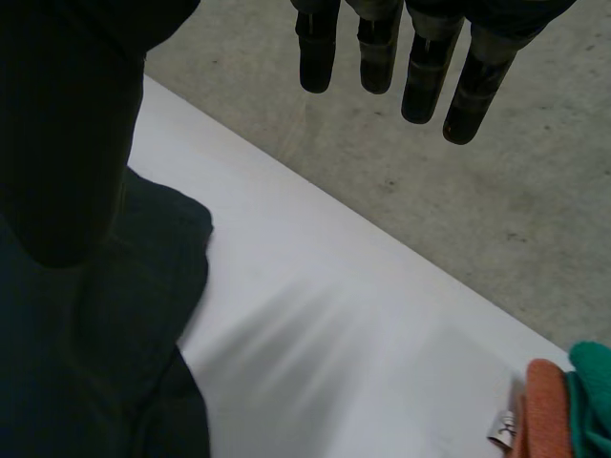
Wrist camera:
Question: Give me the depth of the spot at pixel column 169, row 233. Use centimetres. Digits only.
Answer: 34.0

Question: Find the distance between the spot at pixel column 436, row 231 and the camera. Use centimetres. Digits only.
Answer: 62.5

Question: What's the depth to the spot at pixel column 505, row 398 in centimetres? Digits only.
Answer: 37.5

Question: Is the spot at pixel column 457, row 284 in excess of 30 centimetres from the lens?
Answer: yes

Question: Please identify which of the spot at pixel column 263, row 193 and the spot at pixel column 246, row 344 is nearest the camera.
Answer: spot at pixel column 246, row 344

